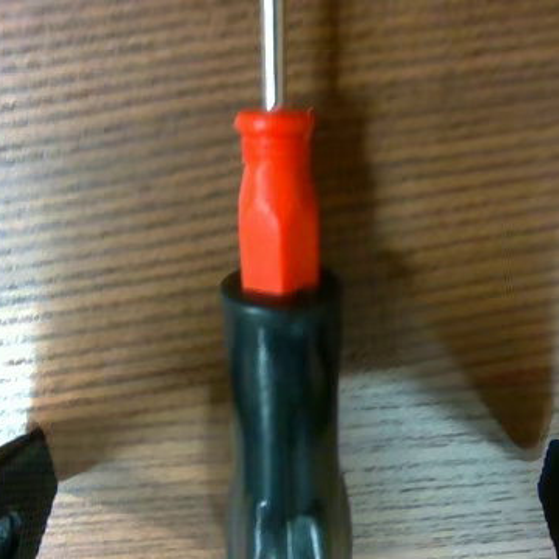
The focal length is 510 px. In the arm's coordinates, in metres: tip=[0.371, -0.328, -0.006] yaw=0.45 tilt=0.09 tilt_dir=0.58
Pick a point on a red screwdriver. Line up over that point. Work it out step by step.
Red screwdriver: pixel (288, 511)
Where the gripper would land: (297, 462)
Offset right in the image ≈ -0.002 m
Offset up in the image ≈ 0.002 m
Image right, in the arm's axes = (cos(yaw), sin(yaw)) = (cos(0.45), sin(0.45)) = (0.900, 0.435)
Image up, in the arm's axes = (-sin(yaw), cos(yaw)) = (-0.435, 0.900)
Move = offset right × image right + offset up × image up = -0.002 × (0.900, 0.435) + 0.002 × (-0.435, 0.900) = (-0.003, 0.001) m
Goal = tip + move = (0.371, -0.328) + (-0.003, 0.001) = (0.368, -0.327) m
Length of the move = √((-0.003)² + 0.001²) = 0.003 m
Lined up before the move (within 0.02 m)? 0.003 < 0.02, so yes
